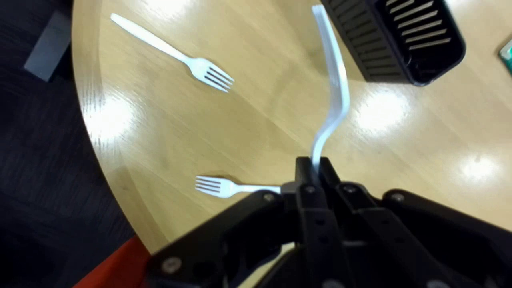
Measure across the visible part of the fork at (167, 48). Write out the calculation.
Actual size ≈ 16.2 cm
Opposite edges: (111, 14), (230, 86)
Size in pixels = sqrt((230 - 111)^2 + (86 - 14)^2) = 139 px
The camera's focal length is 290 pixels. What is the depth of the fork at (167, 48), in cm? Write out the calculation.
Depth = focal length * actual size / size in pixels = 290 * 16.2 / 139 = 33.8 cm
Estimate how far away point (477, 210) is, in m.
0.456
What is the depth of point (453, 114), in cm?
42.4
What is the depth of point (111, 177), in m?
0.375
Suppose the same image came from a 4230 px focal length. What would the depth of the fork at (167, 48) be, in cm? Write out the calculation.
Depth = focal length * actual size / size in pixels = 4230 * 16.2 / 139 = 493.0 cm
